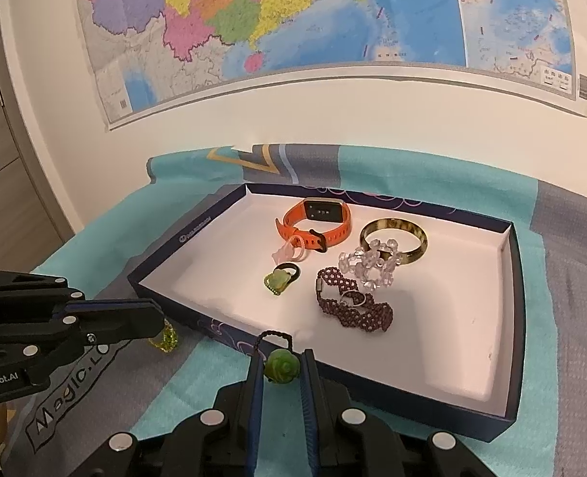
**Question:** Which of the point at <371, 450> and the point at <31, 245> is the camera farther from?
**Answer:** The point at <31, 245> is further.

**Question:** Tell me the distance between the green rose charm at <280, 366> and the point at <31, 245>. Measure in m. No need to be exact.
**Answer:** Approximately 1.46 m.

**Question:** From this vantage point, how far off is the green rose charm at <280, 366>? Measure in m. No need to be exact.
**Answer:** I'd say 0.12 m.

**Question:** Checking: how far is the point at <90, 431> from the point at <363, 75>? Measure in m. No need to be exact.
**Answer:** Just about 0.44 m.

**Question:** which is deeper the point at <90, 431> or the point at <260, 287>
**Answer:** Looks like the point at <260, 287>.

